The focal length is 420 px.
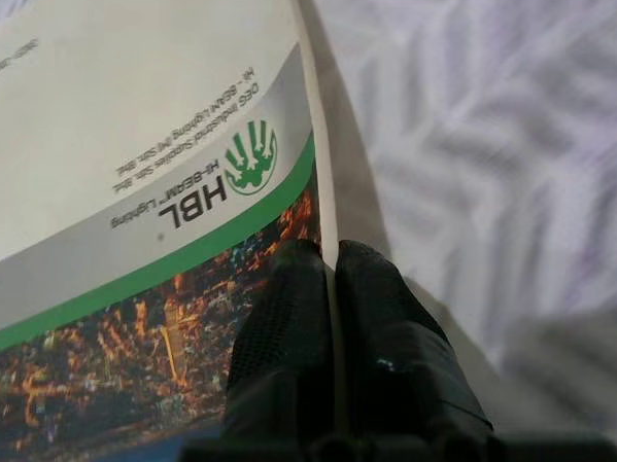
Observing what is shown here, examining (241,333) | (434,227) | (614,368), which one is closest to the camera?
(241,333)

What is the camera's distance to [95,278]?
139mm

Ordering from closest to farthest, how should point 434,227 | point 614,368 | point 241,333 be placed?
point 241,333
point 614,368
point 434,227

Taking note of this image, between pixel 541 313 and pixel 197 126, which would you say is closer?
pixel 541 313

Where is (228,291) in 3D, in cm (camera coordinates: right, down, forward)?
(-2.3, 1.7, 11.6)

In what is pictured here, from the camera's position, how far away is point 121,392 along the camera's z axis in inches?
5.09

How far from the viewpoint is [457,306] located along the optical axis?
0.109 m

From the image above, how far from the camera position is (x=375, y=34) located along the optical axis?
13.5 cm

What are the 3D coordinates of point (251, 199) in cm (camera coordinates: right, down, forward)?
(-1.6, -0.9, 11.8)

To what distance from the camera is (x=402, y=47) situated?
132 mm

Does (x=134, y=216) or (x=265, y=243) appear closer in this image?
(x=265, y=243)

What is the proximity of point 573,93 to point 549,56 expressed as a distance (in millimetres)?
14

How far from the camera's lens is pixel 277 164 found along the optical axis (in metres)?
0.119

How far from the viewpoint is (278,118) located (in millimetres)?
122

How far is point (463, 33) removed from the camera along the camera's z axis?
0.127 metres

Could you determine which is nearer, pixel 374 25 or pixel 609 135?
pixel 609 135

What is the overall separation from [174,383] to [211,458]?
0.077m

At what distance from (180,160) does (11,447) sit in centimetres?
12.0

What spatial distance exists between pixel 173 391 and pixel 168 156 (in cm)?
7.3

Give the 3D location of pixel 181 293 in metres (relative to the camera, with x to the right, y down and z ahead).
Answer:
(-0.038, 0.019, 0.123)

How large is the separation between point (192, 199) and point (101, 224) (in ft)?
0.130

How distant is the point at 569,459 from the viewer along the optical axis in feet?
0.166
